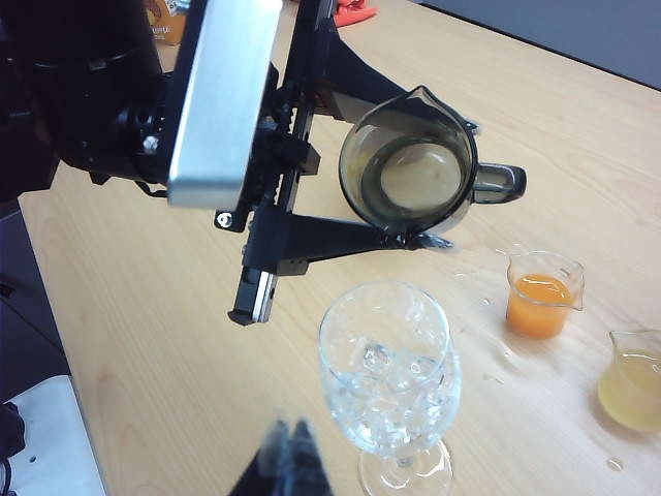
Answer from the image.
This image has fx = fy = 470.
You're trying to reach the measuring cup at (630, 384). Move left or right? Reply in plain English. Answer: To line up with the measuring cup at (630, 384), the gripper must shift right.
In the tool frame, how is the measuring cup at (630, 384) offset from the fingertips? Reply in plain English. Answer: The TCP reaches the measuring cup at (630, 384) after a tool-frame translation of 9.0 inches right, 7.6 inches down and 7.6 inches forward.
